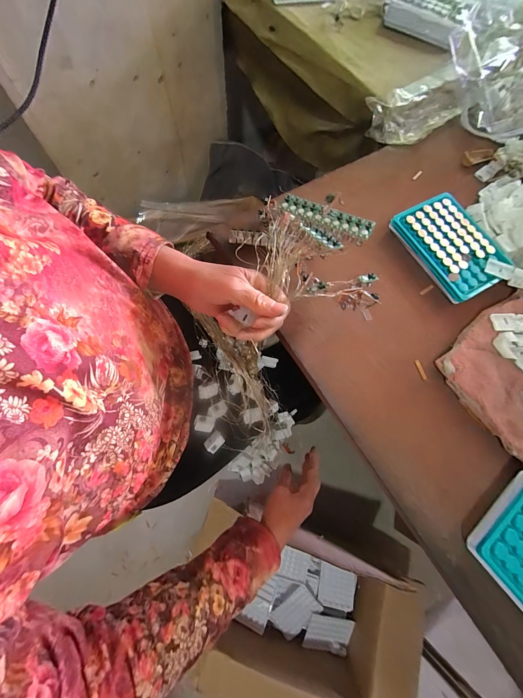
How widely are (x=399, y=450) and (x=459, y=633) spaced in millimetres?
1125

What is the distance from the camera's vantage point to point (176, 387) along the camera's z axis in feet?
1.215

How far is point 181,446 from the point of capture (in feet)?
1.234

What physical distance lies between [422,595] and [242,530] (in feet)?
2.900

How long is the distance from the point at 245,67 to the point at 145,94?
0.247 metres

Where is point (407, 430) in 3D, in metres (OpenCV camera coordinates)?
(0.147, 0.080, 0.295)

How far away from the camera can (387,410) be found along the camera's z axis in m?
0.301

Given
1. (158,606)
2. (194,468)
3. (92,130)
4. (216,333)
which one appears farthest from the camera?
(92,130)

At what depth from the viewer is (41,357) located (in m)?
0.166

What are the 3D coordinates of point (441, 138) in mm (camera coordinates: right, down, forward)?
(275, -327, 409)

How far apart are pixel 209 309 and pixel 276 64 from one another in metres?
0.551

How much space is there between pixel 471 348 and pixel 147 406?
0.348 meters

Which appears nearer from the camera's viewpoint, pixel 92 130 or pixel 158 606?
pixel 158 606

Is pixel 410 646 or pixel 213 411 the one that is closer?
pixel 213 411

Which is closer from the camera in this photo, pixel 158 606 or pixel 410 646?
pixel 158 606

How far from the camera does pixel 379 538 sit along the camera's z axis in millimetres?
925

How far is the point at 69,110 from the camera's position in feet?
1.703

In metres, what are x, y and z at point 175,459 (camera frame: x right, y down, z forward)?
(-0.117, 0.144, 0.374)

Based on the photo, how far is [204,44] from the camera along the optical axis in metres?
0.545

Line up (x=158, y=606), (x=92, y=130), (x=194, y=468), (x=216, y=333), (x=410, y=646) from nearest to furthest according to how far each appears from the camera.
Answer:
1. (x=158, y=606)
2. (x=216, y=333)
3. (x=194, y=468)
4. (x=92, y=130)
5. (x=410, y=646)

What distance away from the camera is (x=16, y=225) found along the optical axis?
190 mm

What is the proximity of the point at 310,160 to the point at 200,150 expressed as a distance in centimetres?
37.8

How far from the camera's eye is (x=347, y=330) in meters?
0.321
